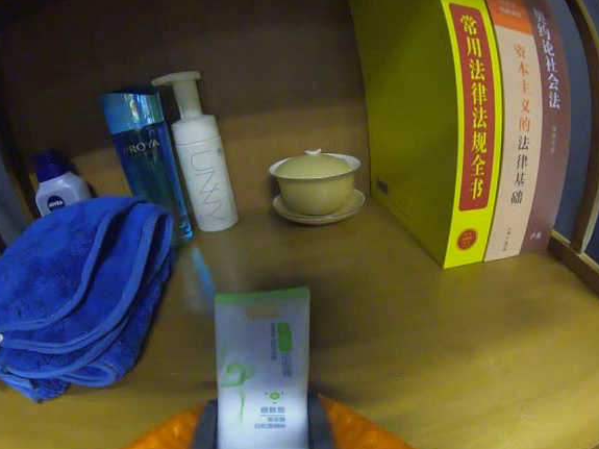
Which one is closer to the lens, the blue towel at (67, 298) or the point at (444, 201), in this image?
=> The blue towel at (67, 298).
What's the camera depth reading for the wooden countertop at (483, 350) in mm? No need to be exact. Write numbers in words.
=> One hundred seventy-two millimetres.
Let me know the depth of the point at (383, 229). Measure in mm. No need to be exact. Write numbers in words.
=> Three hundred nineteen millimetres.
